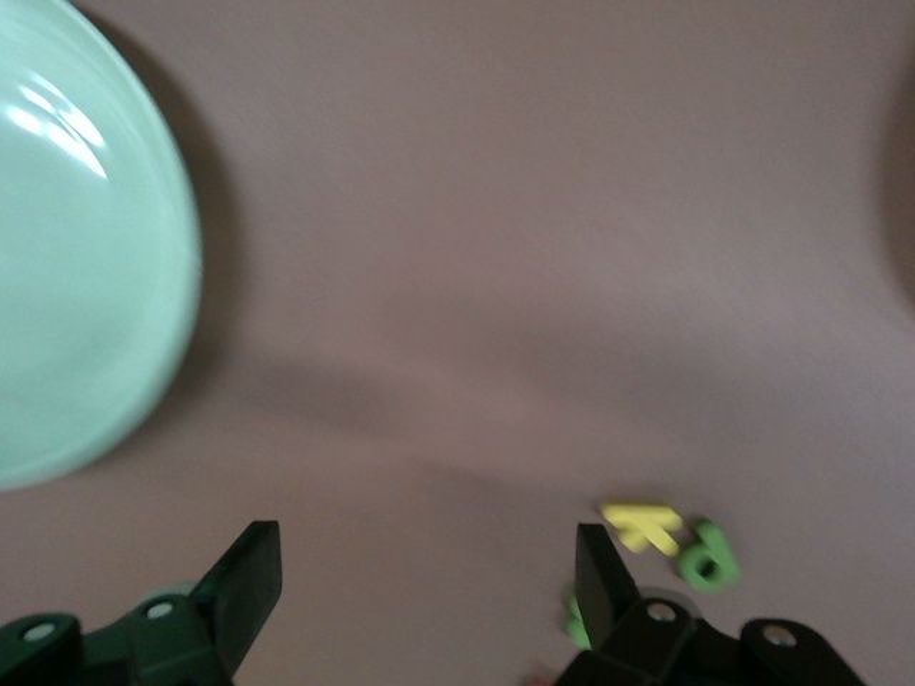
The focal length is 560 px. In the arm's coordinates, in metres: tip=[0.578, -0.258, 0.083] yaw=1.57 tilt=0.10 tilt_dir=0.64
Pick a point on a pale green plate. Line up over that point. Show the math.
Pale green plate: at (100, 246)
Going straight down, the gripper lands at: (427, 453)
Error right in the picture ≈ -0.130 m
Error up in the picture ≈ 0.096 m
Picture right, in the arm's axes = (cos(yaw), sin(yaw)) = (cos(1.57), sin(1.57)) = (0.001, 1.000)
Picture up, in the arm's axes = (-sin(yaw), cos(yaw)) = (-1.000, 0.001)
Move = error right × picture right + error up × picture up = -0.130 × (0.001, 1.000) + 0.096 × (-1.000, 0.001) = (-0.096, -0.130) m
New position = tip + move = (0.578, -0.258) + (-0.096, -0.130) = (0.482, -0.388) m
Distance to move = √((-0.096)² + (-0.130)²) = 0.162 m
Lined up before moving (within 0.02 m)? 0.162 ≥ 0.02, so no
